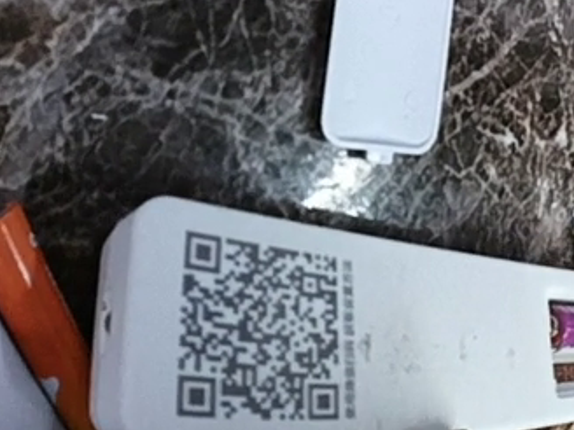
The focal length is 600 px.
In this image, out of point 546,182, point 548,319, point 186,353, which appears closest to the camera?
point 186,353

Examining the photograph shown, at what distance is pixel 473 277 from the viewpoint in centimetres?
10.8

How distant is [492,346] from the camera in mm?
107

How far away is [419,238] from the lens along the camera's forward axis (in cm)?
12.6

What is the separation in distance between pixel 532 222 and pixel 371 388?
7.5cm

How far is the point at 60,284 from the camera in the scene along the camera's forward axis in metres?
0.09

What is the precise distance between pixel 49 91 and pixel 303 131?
0.04 m

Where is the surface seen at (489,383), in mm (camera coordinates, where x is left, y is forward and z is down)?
(-37, 104, 32)

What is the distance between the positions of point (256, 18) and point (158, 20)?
0.02 meters

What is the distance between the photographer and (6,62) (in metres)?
0.08

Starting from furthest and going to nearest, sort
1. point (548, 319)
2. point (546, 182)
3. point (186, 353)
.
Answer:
1. point (546, 182)
2. point (548, 319)
3. point (186, 353)

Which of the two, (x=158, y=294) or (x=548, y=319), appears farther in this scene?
(x=548, y=319)

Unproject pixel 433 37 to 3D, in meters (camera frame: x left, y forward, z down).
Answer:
(-0.029, 0.112, -0.034)

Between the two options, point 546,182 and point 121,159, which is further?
point 546,182

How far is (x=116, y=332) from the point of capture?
75 mm

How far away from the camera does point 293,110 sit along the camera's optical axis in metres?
0.11

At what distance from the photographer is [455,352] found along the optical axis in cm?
10.1

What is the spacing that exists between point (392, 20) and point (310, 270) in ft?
0.17

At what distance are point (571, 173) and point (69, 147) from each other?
0.12 meters

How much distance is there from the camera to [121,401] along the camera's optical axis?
2.82 inches

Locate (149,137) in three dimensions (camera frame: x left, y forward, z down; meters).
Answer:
(0.022, 0.095, -0.012)

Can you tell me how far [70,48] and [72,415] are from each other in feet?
0.19

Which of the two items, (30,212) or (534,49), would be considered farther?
(534,49)
